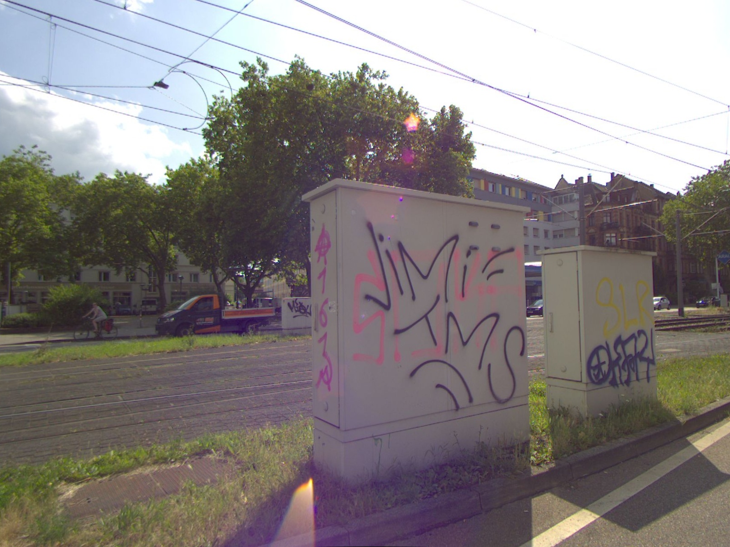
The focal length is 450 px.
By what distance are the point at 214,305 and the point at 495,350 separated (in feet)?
59.5

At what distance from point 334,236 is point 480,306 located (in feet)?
4.94

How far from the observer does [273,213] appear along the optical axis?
100ft

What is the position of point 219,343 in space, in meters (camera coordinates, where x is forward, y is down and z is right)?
(13.57, 2.02, -4.35)

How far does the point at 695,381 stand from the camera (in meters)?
6.07

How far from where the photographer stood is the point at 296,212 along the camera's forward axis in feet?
124

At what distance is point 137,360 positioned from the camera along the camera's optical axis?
10.5m

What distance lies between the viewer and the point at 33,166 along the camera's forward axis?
47.7 metres

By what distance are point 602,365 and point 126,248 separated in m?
65.8

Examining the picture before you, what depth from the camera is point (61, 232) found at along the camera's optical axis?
47.7m

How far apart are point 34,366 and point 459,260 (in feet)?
33.2

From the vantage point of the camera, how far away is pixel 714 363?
7.89 m

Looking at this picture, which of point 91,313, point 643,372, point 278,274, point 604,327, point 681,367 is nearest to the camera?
point 604,327

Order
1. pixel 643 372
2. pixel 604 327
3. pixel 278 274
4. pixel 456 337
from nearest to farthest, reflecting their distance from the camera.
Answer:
pixel 456 337
pixel 604 327
pixel 643 372
pixel 278 274

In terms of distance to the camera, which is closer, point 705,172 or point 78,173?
point 78,173

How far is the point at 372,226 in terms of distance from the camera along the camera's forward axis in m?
3.36

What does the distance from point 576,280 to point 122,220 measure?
54.4 m

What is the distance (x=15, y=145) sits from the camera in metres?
49.5

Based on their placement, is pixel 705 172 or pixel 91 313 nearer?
pixel 91 313

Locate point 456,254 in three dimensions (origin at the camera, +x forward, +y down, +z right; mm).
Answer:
(3785, -154, 781)

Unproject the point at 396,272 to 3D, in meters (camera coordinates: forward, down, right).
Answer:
(3.46, 0.00, 0.25)

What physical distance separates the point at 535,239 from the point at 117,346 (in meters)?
70.4
